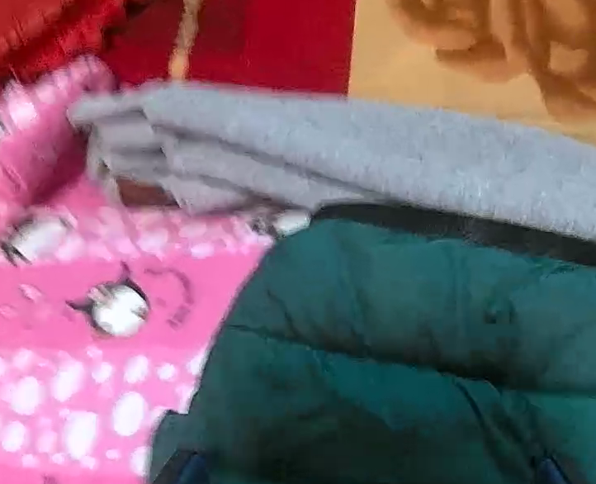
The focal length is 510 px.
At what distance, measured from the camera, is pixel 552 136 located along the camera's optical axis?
0.363 meters

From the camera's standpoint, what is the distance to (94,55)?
1.303ft

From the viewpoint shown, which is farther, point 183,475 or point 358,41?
point 358,41

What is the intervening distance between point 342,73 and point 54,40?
24.9 cm

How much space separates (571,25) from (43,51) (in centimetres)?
43.7

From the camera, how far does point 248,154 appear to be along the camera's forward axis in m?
0.331

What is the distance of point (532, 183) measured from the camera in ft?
1.127

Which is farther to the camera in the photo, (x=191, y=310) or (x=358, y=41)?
(x=358, y=41)

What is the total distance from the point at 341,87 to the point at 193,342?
0.801 feet

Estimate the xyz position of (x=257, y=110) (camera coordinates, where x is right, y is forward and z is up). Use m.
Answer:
(-0.029, 0.341, 0.090)

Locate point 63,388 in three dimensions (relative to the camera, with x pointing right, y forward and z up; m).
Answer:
(-0.122, 0.234, -0.069)

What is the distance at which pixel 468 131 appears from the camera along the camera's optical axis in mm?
360

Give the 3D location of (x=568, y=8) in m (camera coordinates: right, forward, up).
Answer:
(0.213, 0.355, 0.208)

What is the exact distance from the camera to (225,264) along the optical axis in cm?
30.2

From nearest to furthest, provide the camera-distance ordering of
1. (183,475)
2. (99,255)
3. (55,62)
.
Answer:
(183,475)
(99,255)
(55,62)

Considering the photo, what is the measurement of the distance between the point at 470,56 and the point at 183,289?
28.2cm

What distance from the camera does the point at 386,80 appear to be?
392 millimetres

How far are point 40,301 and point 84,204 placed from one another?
11.2 cm

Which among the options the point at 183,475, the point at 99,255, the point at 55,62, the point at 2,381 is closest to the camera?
the point at 183,475

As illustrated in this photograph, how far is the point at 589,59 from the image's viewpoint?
1.176ft

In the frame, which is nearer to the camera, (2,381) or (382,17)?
(2,381)

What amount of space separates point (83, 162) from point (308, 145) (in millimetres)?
207

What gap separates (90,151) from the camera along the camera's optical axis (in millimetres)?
408
